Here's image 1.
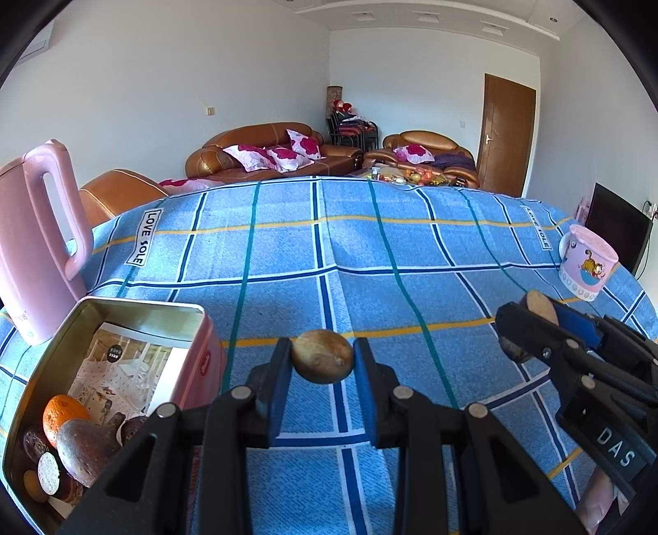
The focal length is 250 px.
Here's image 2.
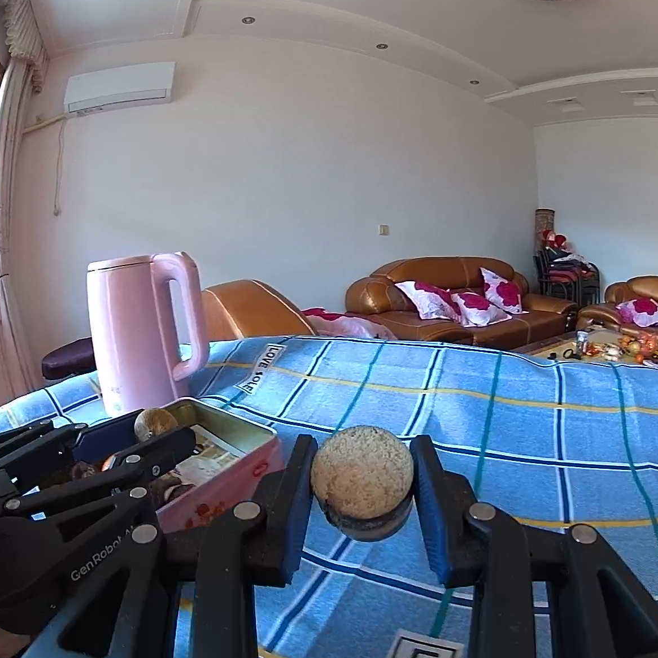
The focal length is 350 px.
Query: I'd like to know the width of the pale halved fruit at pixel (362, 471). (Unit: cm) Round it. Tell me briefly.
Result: The breadth of the pale halved fruit at pixel (362, 471) is about 3 cm.
